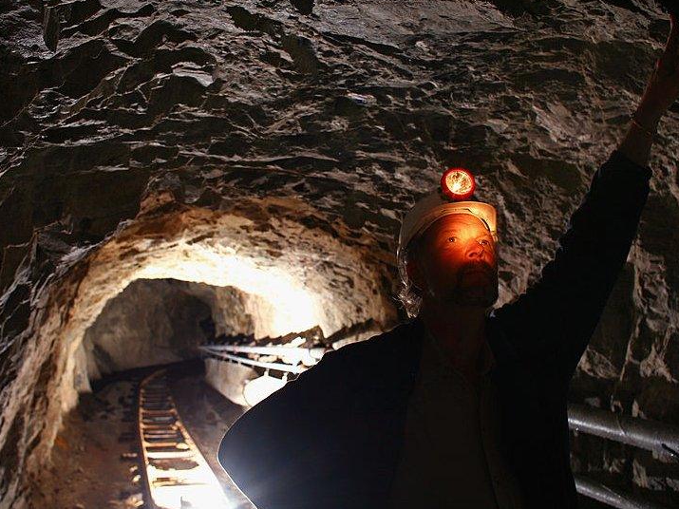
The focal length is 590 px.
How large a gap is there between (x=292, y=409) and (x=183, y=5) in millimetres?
1787

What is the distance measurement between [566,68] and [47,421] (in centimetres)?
702

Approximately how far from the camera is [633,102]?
264 cm

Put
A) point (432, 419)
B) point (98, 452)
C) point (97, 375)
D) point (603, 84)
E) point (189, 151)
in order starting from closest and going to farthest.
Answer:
point (432, 419), point (603, 84), point (189, 151), point (98, 452), point (97, 375)

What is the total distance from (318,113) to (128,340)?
621 inches

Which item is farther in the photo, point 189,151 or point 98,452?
point 98,452

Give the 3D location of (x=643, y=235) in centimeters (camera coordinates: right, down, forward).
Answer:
(142, -9, 281)

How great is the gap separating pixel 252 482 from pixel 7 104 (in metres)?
2.10

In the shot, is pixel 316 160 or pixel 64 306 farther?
pixel 64 306

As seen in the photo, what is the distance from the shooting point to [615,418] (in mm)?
2689

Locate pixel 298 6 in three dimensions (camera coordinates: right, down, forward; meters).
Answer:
(-0.18, -1.06, 2.54)

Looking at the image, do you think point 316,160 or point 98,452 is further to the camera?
point 98,452

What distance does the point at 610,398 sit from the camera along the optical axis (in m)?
3.12

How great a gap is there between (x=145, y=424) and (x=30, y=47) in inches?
354

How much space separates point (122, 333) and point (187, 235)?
1259 cm

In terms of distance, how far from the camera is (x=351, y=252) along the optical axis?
549 cm

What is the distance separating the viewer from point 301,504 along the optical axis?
1570 millimetres

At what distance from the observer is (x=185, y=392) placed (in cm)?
1376

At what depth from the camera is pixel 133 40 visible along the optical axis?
2.68 m

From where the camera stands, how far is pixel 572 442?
3349mm

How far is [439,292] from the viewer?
174cm

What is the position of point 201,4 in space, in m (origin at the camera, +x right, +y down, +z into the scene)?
(-0.59, -1.06, 2.51)

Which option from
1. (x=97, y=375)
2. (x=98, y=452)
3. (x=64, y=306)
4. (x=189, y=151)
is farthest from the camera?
(x=97, y=375)
